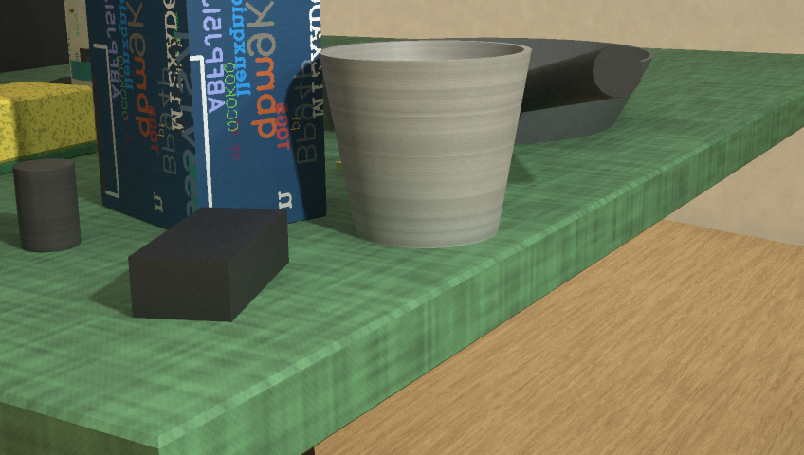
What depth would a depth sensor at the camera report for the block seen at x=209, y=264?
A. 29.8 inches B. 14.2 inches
B. 14.2 inches
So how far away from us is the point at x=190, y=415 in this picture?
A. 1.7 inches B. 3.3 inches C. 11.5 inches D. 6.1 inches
C. 11.5 inches
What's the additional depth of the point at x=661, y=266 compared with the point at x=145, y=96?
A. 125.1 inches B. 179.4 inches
A. 125.1 inches
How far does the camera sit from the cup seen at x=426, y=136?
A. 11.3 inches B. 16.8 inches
B. 16.8 inches
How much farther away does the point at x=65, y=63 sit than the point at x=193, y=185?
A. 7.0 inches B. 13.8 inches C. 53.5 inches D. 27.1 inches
D. 27.1 inches
